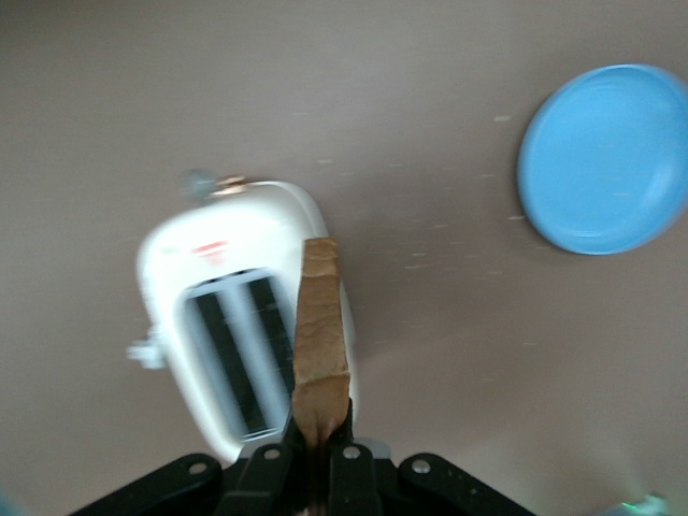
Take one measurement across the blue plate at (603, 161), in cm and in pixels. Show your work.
Actual size ≈ 19.8 cm
Edge pixels: (603, 68), (603, 254)
Apparent size = 254 - 68 = 186 px
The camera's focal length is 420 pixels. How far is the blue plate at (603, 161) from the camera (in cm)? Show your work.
Depth = focal length · actual size / apparent size = 420 · 19.8 / 186 = 44.7 cm
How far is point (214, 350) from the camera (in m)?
0.318
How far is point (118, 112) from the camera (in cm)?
42.2
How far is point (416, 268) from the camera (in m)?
0.484
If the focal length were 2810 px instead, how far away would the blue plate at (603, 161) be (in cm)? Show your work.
Depth = focal length · actual size / apparent size = 2810 · 19.8 / 186 = 299.1 cm
